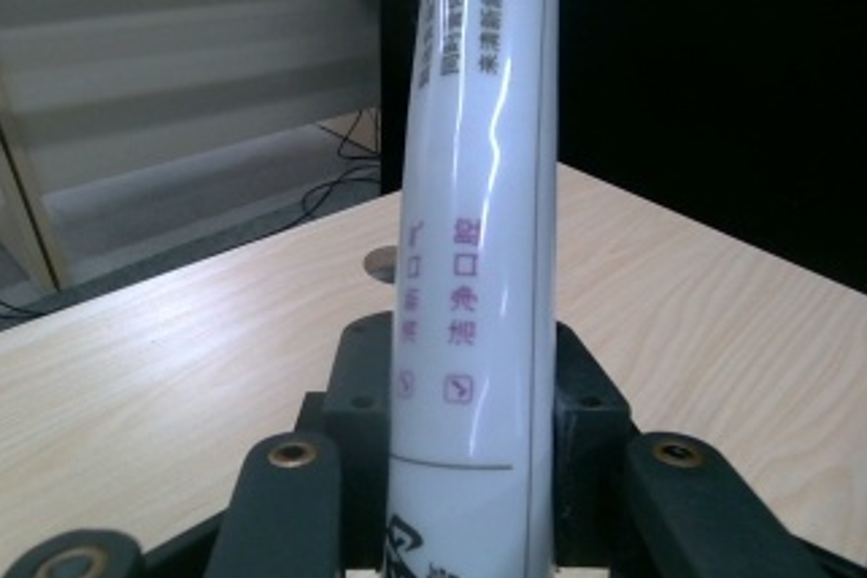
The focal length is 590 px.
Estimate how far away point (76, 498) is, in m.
0.26
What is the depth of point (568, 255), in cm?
44.3
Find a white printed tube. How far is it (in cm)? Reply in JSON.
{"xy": [465, 573], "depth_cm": 7.3}
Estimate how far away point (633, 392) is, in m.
0.33
